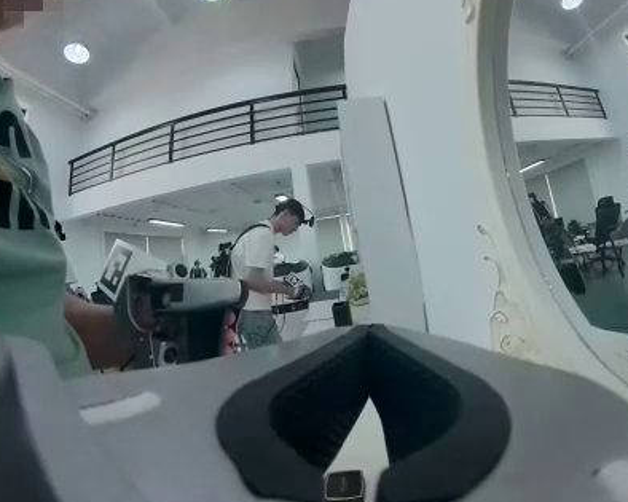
> Need the farther of the point at [509, 317] and the point at [161, 128] from the camera.
The point at [161, 128]
> Give me the depth of the point at [220, 174]. Measure in cm.
Roughly 327 cm
> Roughly how far is the point at [294, 180] from the point at [509, 317] in the actual scene? Measure in cm.
Roughly 299 cm
> Give me the range from the camera to the point at [319, 113]. Measure in cm.
Roughly 310 cm
